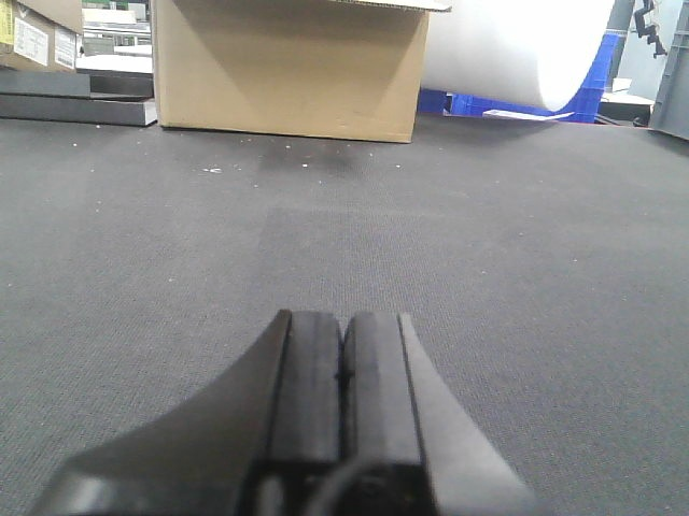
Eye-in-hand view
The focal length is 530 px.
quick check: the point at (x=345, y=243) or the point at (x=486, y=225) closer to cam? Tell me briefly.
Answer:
Looks like the point at (x=345, y=243).
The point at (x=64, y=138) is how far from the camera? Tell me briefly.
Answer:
Somewhere near 82.2 centimeters.
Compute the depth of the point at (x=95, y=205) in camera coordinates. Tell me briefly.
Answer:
Approximately 56.0 centimeters.
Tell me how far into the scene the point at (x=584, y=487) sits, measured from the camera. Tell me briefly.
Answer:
Roughly 26.2 centimeters from the viewpoint.
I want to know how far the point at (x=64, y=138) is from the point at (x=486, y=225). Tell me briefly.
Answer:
~64.1 centimeters
